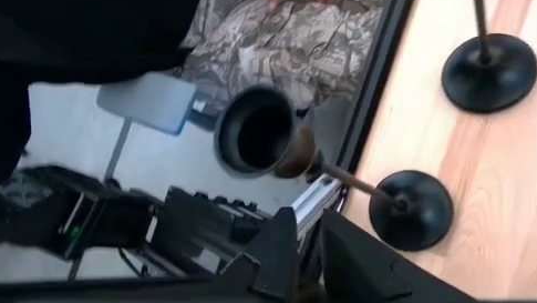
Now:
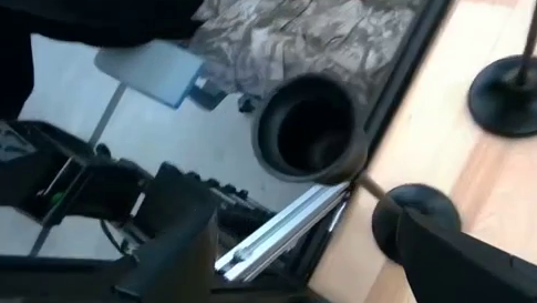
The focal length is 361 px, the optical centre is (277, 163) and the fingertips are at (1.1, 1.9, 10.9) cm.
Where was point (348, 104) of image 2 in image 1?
[288, 107]
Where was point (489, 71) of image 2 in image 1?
[457, 54]
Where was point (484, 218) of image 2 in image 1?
[472, 193]
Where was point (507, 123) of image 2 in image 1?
[481, 100]
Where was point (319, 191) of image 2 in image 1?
[315, 191]
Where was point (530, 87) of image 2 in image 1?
[495, 63]
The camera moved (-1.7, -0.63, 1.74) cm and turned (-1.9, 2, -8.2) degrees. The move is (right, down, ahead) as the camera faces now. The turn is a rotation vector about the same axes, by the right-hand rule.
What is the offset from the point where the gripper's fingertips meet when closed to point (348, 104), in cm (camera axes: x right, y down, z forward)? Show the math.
Match in image 1: (288, 107)
Lens distortion: small
Without the rotation = (288, 107) rotated by (1.9, -2, 8.2) degrees = (284, 96)
Disparity in x = 284 - 348 = -64 px
Pixels from centre = 284 - 277 = 7 px
Depth = (focal length * move right - pixels from centre * move ahead) / disparity = (361 * (-1.7) - 7 * 1.74) / (-64) = (-613.7 - 12.18) / (-64) = -625.88 / (-64) = 9.8 cm
Right of the camera = (x - centre x) * depth / focal length = (348 - 277) * 9.8 / 361 = 1.9 cm
Down from the camera = (y - centre y) * depth / focal length = (104 - 163) * 9.8 / 361 = -1.6 cm
From the fingertips = (right, down, depth) - fingertips = (1.9, -1.6, 9.8) - (1.1, 1.9, 10.9) = (0.8, -3.5, -1.1) cm
Between the fingers? no
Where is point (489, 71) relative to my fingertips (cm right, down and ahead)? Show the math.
Match in image 1: (457, 54)
Lens distortion: small
Without the rotation = (457, 54) rotated by (1.9, -2, 8.2) degrees = (457, 69)
Disparity in x = 457 - 489 = -32 px
Pixels from centre = 457 - 277 = 180 px
Depth = (focal length * move right - pixels from centre * move ahead) / disparity = (361 * (-1.7) - 180 * 1.74) / (-32) = (-613.7 - 313.2) / (-32) = -926.9 / (-32) = 29.0 cm
Right of the camera ≈ 17.3 cm
Down from the camera ≈ -7.4 cm
From the fingertips = (right, down, depth) - fingertips = (17.3, -7.4, 29.0) - (1.1, 1.9, 10.9) = (16.2, -9.3, 18.1) cm
Between the fingers? no
